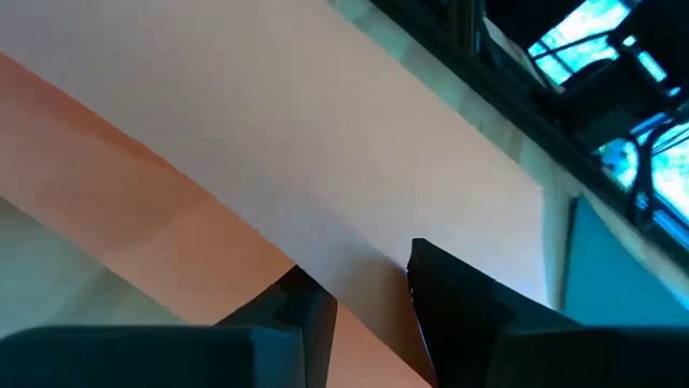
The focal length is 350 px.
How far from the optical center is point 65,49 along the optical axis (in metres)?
0.133

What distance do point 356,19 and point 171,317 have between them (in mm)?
249

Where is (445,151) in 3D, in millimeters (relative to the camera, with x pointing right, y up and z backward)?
(71, 31, -242)

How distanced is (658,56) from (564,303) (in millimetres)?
208

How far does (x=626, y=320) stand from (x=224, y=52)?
31.5 cm

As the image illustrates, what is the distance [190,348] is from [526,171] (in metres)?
0.307

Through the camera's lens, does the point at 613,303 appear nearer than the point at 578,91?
Yes

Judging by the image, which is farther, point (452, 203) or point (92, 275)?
point (452, 203)

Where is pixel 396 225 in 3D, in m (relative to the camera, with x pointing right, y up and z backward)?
(0.028, -0.016, -0.182)

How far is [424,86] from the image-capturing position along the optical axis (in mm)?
273

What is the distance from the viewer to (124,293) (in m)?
0.110

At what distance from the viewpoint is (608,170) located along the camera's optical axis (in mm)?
321

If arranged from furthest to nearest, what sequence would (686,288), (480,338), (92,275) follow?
(686,288)
(92,275)
(480,338)

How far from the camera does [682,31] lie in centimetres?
24.7

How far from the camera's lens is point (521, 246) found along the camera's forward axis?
0.230m

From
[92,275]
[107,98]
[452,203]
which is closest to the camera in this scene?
[92,275]

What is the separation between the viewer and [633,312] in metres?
0.254

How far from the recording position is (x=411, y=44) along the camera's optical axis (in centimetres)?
29.8

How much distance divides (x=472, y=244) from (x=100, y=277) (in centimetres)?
18.1

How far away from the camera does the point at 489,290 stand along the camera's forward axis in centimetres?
7.0

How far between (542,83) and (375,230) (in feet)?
0.878

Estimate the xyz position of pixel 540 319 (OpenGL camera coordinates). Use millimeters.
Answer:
(34, -21, -60)

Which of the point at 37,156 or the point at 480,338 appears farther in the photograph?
the point at 37,156
